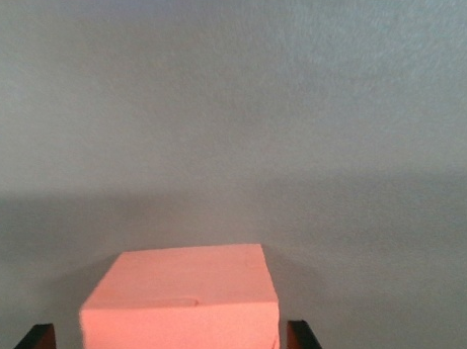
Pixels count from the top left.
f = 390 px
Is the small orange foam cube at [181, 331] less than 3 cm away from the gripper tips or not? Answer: No
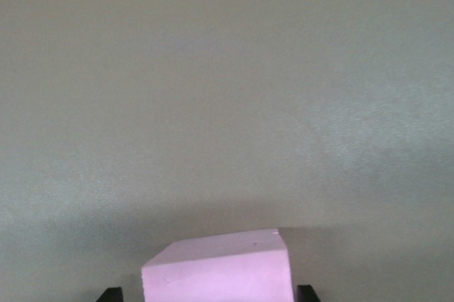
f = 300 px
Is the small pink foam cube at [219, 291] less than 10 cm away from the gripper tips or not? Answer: Yes
